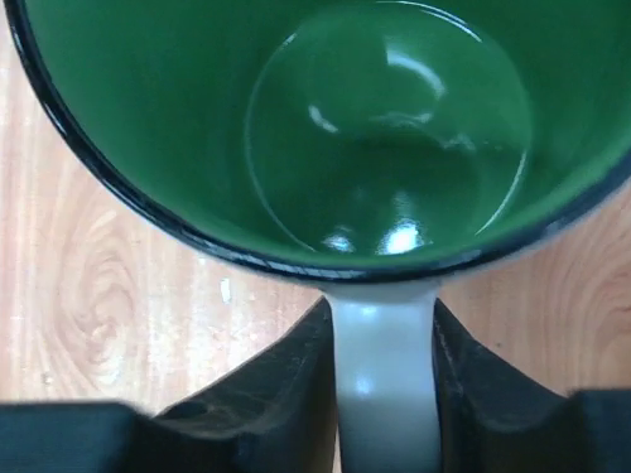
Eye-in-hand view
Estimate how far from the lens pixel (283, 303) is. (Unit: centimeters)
About 19.8 centimeters.

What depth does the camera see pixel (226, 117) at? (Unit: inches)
About 6.7 inches.

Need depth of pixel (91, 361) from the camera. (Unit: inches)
About 8.3 inches.

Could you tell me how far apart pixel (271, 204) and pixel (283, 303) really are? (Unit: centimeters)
About 3.8 centimeters.

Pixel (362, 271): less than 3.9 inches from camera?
Yes.

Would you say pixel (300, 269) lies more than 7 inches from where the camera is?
No.

